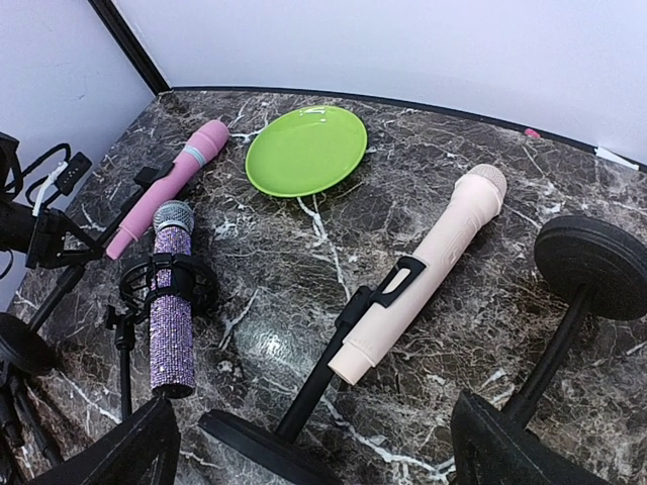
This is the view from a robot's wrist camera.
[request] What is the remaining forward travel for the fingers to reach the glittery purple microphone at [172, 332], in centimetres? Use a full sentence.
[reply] The approach depth from the fingertips to the glittery purple microphone at [172, 332] is about 14.4 cm.
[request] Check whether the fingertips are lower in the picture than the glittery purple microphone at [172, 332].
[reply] Yes.
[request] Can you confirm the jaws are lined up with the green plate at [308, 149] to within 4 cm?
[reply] yes
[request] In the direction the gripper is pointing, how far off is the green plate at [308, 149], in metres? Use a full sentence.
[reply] To be level with the green plate at [308, 149], the gripper must still advance 0.358 m.
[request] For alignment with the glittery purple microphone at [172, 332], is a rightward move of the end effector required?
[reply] no
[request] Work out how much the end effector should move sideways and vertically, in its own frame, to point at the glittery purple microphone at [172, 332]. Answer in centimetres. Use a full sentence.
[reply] To line the gripper up with the glittery purple microphone at [172, 332] in its own frame, it should move 11.8 cm to the left and 9.3 cm down.
